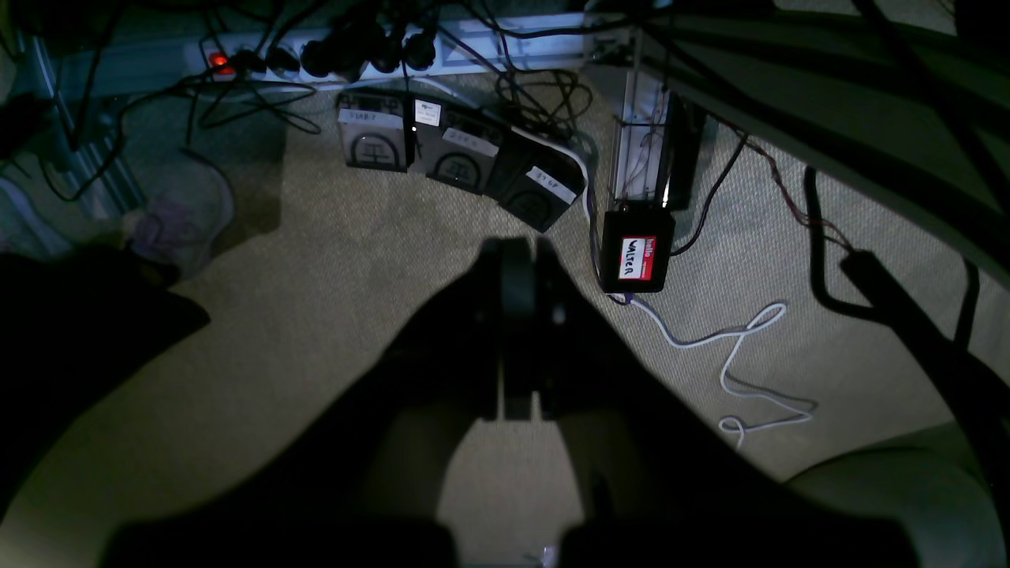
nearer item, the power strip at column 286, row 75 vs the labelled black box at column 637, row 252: the power strip
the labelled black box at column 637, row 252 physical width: 110mm
